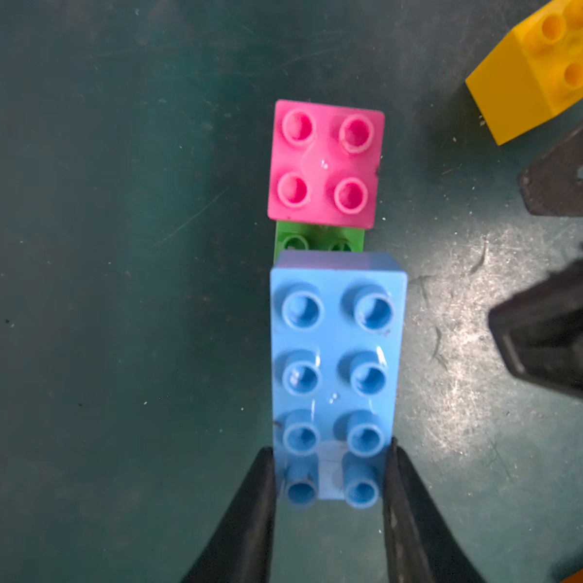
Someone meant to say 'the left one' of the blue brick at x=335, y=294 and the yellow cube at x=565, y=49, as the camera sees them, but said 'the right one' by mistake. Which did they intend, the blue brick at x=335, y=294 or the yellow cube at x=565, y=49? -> the blue brick
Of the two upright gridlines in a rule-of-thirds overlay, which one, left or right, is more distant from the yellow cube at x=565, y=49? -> left
